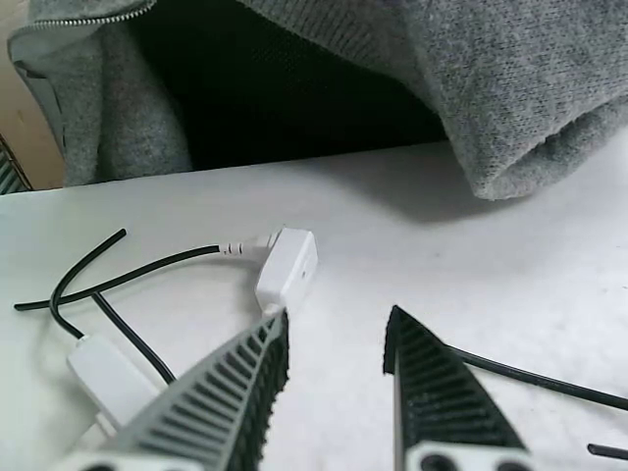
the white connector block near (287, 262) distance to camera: 0.24 m
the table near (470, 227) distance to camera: 0.26 m
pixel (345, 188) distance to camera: 0.30 m
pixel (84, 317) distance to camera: 0.26 m
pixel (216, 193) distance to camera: 0.32 m
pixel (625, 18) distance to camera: 0.22 m
